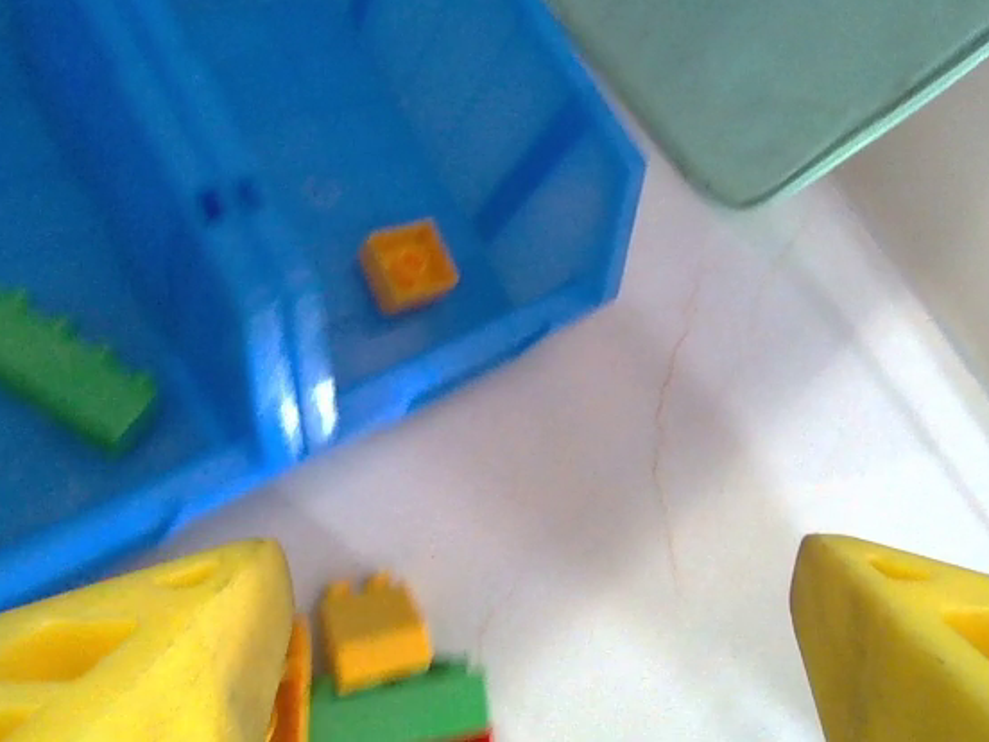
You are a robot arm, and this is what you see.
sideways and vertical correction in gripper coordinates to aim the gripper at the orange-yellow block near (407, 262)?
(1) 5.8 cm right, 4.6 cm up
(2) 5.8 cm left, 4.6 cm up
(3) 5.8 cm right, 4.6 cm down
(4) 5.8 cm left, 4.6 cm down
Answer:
4
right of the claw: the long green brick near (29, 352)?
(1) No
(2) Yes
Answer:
1
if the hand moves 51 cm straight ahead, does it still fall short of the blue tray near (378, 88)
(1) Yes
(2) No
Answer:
2
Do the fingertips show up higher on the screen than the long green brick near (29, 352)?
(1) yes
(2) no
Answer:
2
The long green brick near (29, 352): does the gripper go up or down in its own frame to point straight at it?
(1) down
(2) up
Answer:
1
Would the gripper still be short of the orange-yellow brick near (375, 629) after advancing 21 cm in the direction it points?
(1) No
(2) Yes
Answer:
1
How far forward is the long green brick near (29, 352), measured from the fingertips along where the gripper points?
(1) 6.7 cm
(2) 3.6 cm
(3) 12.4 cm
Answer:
3
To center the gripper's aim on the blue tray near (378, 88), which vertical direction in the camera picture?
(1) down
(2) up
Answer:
2
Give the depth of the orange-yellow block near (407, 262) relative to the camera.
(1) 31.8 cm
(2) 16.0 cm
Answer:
1
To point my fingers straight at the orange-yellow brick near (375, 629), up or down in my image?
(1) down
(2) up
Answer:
1
